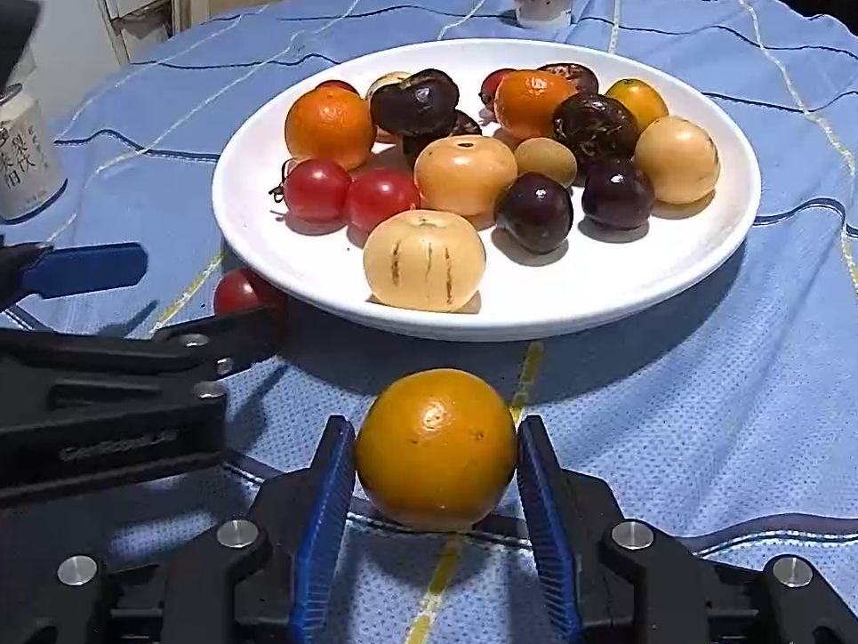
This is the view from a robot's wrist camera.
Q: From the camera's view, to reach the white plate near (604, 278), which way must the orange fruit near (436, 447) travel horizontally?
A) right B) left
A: A) right
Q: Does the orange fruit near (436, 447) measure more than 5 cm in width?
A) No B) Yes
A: A) No
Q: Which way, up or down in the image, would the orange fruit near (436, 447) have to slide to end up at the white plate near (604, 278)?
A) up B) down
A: A) up
